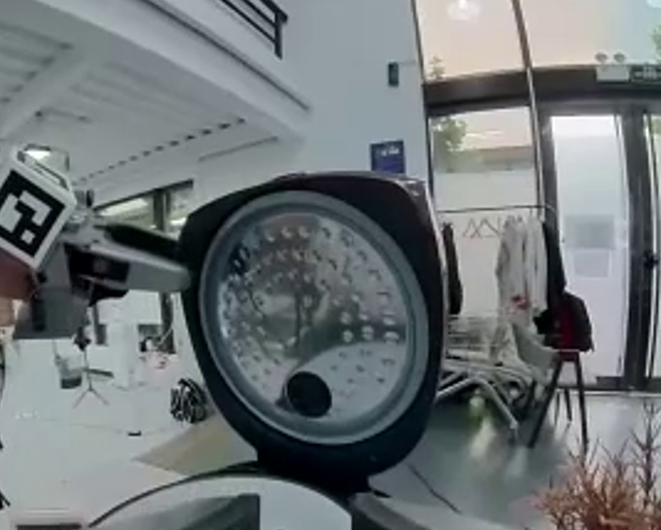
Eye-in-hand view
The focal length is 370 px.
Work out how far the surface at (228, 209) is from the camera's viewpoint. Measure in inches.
Approximately 13.1 in.

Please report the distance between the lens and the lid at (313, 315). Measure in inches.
Approximately 12.5 in.

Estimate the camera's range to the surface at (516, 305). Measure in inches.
Approximately 88.1 in.

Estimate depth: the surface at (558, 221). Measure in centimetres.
Approximately 291.9 cm.

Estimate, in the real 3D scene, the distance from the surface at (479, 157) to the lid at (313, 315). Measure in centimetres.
Approximately 325.2 cm.

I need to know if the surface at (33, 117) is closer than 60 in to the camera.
No.

